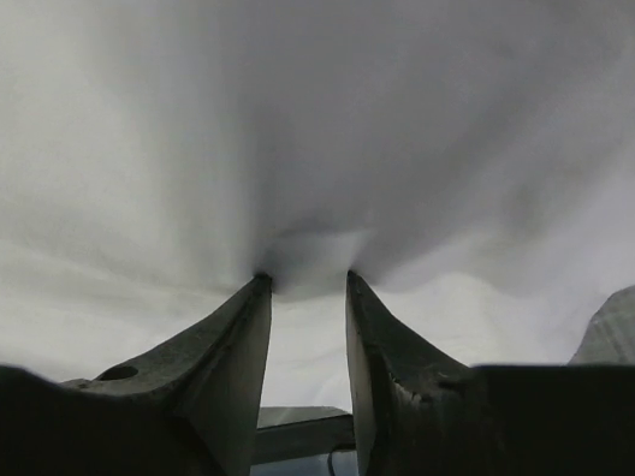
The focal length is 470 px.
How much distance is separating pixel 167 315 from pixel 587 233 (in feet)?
0.514

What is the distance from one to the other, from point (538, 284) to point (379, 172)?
106 mm

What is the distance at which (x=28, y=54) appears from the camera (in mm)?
93

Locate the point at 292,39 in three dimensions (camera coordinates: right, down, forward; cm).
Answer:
(-0.5, -4.0, 9.4)

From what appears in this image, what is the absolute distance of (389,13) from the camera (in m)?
0.091

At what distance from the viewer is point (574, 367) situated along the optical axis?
3.4 centimetres

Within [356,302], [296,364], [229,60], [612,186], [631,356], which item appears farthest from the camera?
[631,356]

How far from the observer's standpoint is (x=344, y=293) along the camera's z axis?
0.170 metres

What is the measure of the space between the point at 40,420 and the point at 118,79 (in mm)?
81

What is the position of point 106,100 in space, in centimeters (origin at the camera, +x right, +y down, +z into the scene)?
(-4.6, -3.0, 10.2)

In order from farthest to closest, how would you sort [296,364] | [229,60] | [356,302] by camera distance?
[296,364], [356,302], [229,60]

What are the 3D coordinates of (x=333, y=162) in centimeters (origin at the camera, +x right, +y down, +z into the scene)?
(0.4, -1.9, 12.1)

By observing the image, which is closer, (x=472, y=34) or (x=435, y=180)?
(x=472, y=34)

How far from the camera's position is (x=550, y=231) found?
16.2 centimetres

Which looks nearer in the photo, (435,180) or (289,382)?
(435,180)

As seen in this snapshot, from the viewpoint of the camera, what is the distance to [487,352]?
0.767ft

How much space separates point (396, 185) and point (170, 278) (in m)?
0.081

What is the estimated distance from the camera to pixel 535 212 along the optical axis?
151 mm

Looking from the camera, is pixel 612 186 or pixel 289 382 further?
pixel 289 382

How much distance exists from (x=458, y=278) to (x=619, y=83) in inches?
3.44

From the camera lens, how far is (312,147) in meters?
0.117

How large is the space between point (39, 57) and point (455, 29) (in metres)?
0.085

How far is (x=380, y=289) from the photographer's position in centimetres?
17.3
